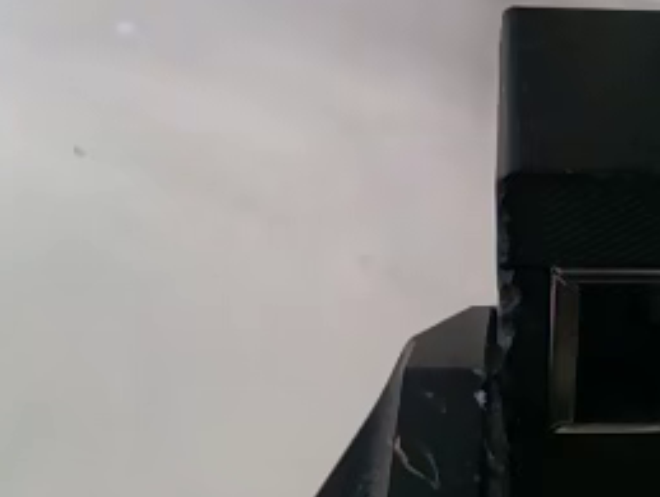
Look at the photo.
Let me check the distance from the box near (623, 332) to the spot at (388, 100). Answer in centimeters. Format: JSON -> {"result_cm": 20.9}
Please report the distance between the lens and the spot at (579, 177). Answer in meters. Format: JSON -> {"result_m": 0.073}
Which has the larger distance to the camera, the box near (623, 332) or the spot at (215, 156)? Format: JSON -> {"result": "spot at (215, 156)"}
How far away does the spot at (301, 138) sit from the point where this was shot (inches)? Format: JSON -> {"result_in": 10.5}
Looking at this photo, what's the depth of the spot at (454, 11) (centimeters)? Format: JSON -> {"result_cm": 31.8}
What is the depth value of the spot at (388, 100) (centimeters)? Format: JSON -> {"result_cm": 27.9}
